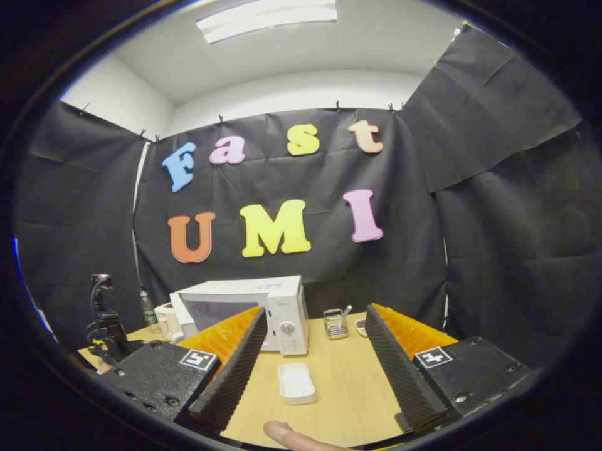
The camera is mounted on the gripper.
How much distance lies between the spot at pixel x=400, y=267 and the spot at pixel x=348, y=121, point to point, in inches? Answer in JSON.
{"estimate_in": 42.9}
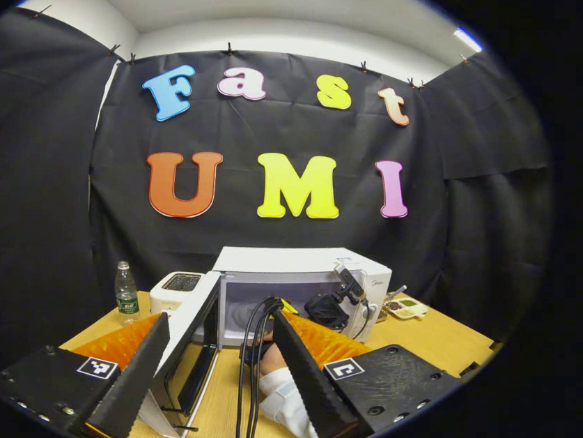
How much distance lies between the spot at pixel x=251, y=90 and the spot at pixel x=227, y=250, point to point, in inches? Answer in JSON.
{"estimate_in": 30.1}
